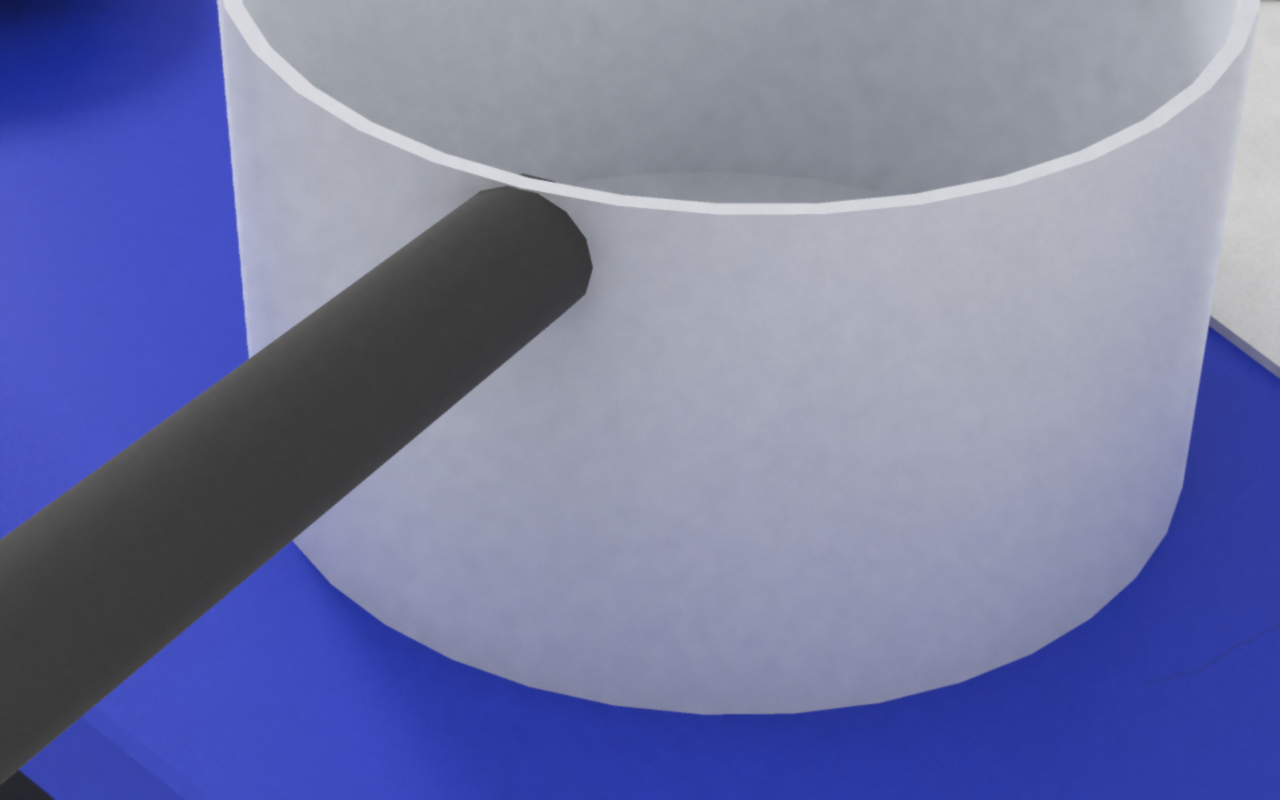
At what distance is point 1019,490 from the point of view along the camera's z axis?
1.824ft

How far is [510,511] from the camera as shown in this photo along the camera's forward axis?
552 millimetres

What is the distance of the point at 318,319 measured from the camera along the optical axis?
1.535 feet

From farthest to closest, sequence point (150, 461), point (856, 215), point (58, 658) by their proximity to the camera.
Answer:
point (856, 215)
point (150, 461)
point (58, 658)

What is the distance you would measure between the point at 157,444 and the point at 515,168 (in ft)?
0.865

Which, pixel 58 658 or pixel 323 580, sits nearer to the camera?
pixel 58 658

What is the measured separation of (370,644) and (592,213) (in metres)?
0.101

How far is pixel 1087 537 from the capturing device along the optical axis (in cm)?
57.5

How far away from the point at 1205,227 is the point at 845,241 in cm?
8.0

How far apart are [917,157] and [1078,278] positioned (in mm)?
150

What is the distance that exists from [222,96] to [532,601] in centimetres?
20.3

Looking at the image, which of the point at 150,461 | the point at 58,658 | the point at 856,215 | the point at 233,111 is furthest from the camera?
the point at 233,111

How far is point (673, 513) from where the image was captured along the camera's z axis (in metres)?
0.543

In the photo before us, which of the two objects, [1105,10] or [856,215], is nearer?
[856,215]

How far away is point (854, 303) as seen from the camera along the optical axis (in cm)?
52.1

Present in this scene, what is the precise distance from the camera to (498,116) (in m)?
0.677

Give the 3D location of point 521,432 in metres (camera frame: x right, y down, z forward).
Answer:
(-0.018, 0.005, 0.541)

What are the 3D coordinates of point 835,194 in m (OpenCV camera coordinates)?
(0.038, -0.040, 0.690)

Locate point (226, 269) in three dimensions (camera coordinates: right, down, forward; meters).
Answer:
(-0.078, -0.025, 0.672)

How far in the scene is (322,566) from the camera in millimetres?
593

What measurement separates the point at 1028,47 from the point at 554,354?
0.531 feet

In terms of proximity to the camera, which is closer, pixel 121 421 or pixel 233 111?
pixel 233 111

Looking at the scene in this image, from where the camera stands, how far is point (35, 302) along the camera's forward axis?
2.171 ft
